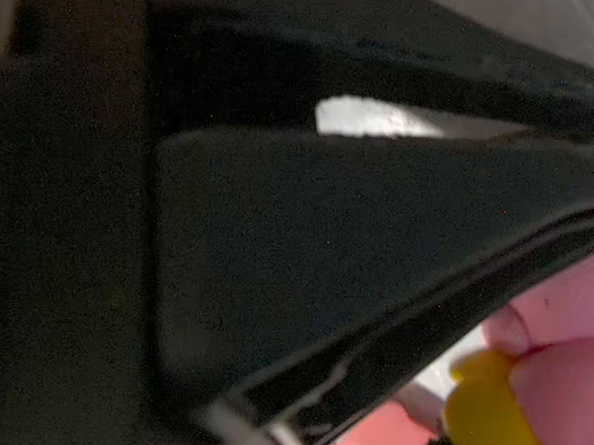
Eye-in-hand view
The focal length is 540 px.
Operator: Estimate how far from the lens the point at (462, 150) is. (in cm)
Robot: 5.8 centimetres.
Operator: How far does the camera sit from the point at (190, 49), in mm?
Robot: 64 millimetres.
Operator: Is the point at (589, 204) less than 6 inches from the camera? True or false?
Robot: True.
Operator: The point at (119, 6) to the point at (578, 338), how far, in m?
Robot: 0.083 metres.
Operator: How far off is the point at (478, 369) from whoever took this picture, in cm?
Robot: 9.8 centimetres.
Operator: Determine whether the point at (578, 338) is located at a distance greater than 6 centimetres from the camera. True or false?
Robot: True.
